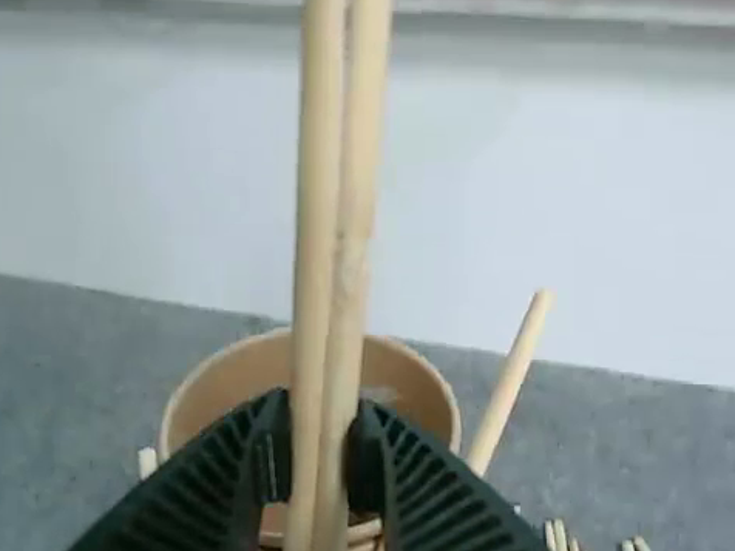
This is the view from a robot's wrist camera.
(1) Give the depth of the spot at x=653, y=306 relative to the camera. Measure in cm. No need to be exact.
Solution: 45 centimetres
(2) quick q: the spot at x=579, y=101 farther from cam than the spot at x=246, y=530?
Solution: yes
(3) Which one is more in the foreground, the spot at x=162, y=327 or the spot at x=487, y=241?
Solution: the spot at x=487, y=241
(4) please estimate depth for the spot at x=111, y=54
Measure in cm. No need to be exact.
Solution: 48 centimetres
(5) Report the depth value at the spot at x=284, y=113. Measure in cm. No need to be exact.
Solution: 46 centimetres
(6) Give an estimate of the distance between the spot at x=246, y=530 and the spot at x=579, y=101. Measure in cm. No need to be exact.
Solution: 36 centimetres
